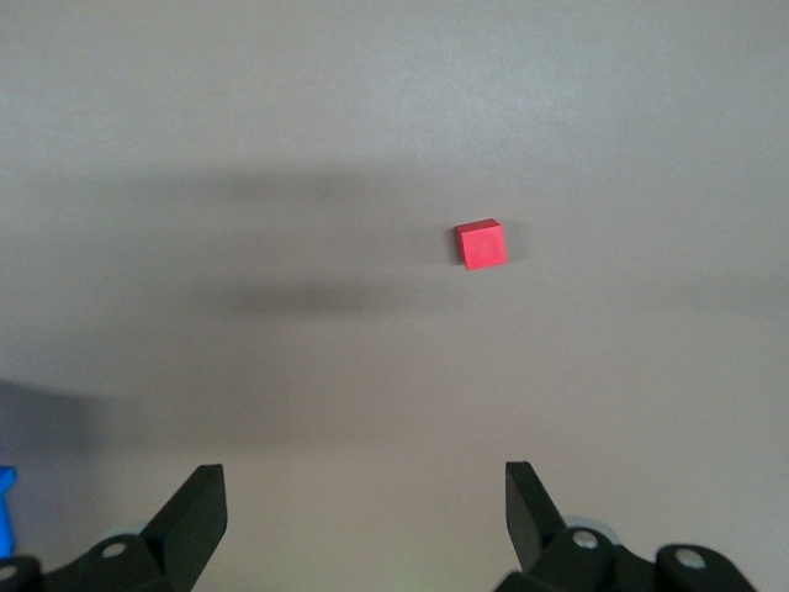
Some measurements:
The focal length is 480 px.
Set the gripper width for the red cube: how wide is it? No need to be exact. 38 mm
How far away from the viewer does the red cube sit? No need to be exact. 421 mm
